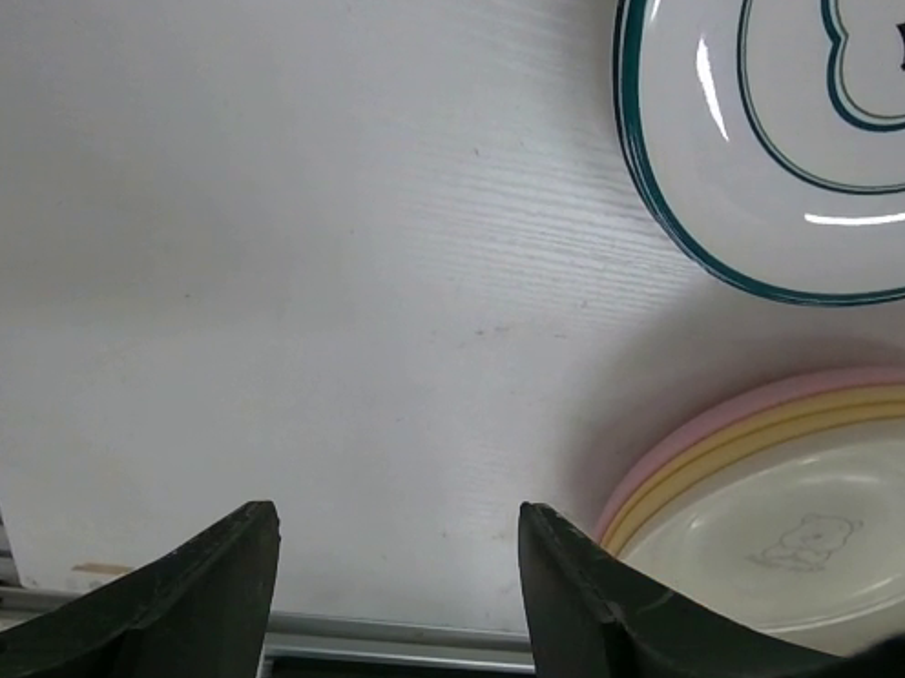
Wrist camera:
Tell me whether the cream plate at x=818, y=538 is left or right of the end effector. Tell me briefly.
Going by the photo, right.
Check: the metal rail at x=380, y=633 lies to the left of the end effector? Reply YES or NO.
YES
I need the approach-axis distance from the fingertips to the metal rail at x=380, y=633. Give it in millimeters. Tell me briefly.
98 millimetres more.
